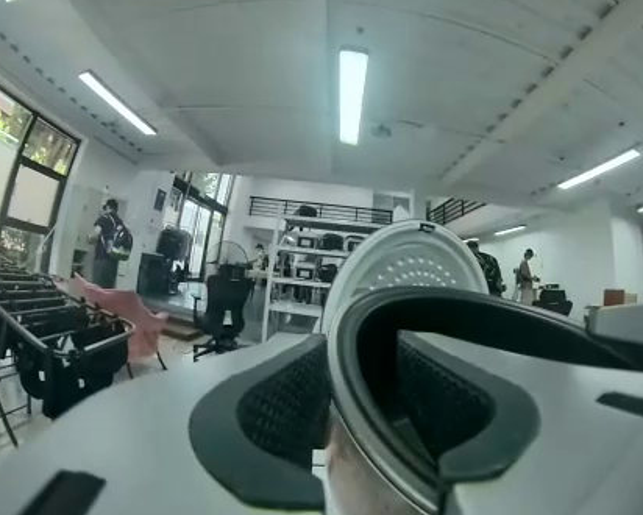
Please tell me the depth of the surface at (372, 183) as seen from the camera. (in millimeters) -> The camera is 3589 mm from the surface at (372, 183).
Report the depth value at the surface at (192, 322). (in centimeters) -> Approximately 339.8 cm.
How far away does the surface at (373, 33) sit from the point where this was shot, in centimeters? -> Maybe 121.6 cm.
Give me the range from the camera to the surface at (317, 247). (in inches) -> The depth is 127.3 in.
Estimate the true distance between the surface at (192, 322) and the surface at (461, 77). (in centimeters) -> The distance is about 443.7 cm.
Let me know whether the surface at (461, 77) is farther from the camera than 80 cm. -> yes
